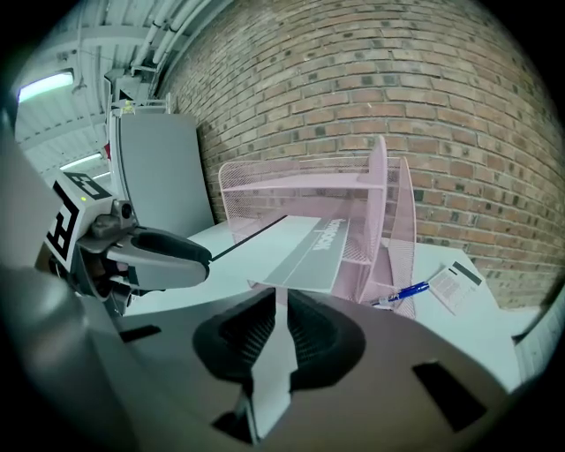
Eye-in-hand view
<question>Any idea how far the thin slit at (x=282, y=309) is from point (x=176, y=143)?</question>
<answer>39.5 inches</answer>
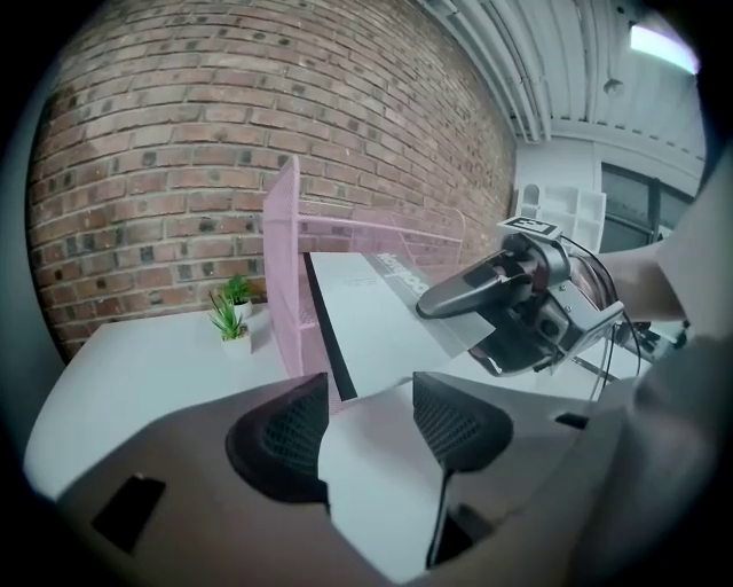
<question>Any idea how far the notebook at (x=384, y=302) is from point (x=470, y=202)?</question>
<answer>49.9 inches</answer>
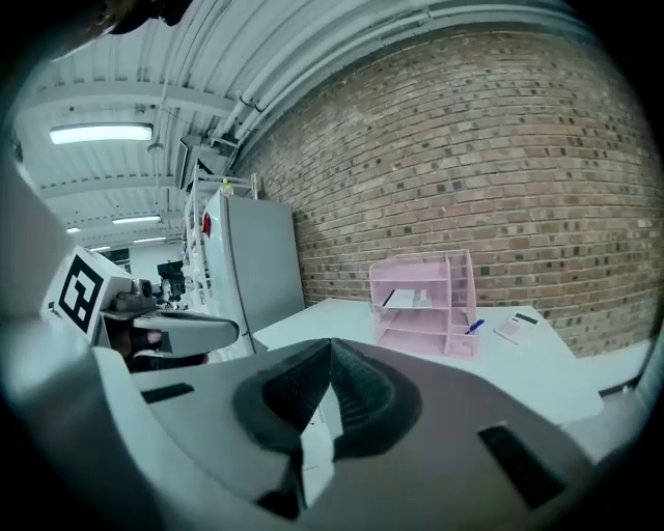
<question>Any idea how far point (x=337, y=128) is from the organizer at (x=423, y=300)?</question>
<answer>45.2 inches</answer>
